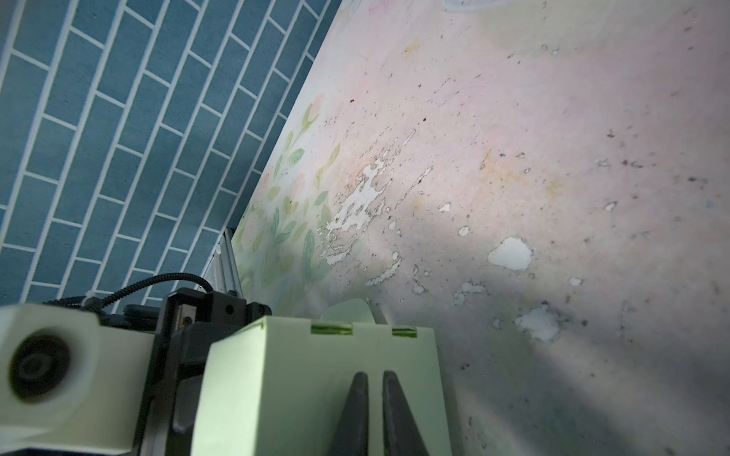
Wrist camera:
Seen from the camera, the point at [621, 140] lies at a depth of 4.8 inches.
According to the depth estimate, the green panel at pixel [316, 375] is 3.5 inches from the camera.
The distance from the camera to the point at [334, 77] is 15.4 inches.
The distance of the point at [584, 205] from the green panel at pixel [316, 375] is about 5.6 inches.
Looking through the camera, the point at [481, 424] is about 5.2 inches away.
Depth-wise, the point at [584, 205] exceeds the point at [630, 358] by 1.0 inches.
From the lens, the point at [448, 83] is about 8.5 inches away.
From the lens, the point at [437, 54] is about 9.3 inches away.
